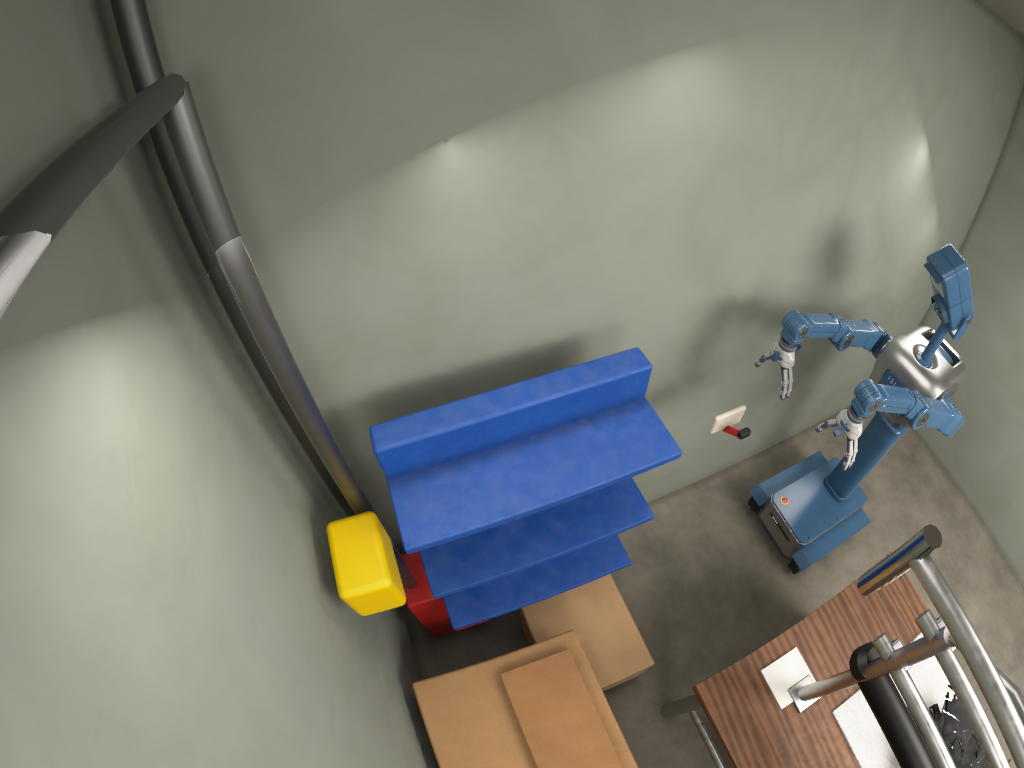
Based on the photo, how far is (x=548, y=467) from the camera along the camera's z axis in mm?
1140

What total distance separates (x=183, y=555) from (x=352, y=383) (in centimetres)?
71.3

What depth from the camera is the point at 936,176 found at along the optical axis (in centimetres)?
142.8

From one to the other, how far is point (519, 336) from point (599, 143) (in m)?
0.541

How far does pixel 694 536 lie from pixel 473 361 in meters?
1.714

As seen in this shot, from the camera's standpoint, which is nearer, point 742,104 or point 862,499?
point 742,104

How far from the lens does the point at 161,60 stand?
53.0 centimetres

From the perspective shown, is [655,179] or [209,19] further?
[655,179]

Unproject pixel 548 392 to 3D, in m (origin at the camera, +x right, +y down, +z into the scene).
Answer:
(0.085, 0.020, 1.134)

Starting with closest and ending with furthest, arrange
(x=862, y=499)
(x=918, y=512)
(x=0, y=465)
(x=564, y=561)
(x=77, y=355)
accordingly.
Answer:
1. (x=0, y=465)
2. (x=77, y=355)
3. (x=564, y=561)
4. (x=862, y=499)
5. (x=918, y=512)

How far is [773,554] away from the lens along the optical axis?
222.9 centimetres

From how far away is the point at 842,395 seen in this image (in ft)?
8.642

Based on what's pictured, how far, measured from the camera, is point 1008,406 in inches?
73.01

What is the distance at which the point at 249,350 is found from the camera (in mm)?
892

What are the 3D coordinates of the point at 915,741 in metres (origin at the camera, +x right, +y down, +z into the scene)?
(1.048, 0.929, 0.713)

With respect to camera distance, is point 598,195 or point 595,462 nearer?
point 598,195

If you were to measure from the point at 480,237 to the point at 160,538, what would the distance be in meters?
0.837

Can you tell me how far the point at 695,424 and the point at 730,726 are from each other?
1.262 meters

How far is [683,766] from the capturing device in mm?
1582

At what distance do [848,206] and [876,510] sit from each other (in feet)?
6.415

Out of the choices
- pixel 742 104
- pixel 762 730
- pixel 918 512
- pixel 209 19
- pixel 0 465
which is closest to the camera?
pixel 0 465

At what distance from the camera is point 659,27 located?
78.4 cm

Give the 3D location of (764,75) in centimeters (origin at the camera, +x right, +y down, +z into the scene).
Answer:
(61.9, -75.7, 92.4)
